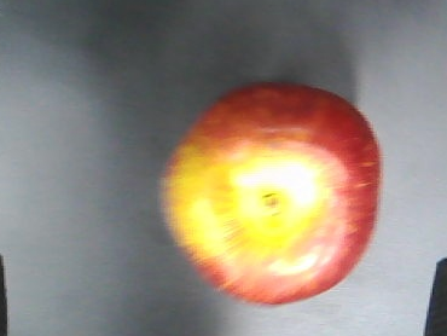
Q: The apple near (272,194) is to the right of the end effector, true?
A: Yes
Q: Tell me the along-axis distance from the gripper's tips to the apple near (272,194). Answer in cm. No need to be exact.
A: 6
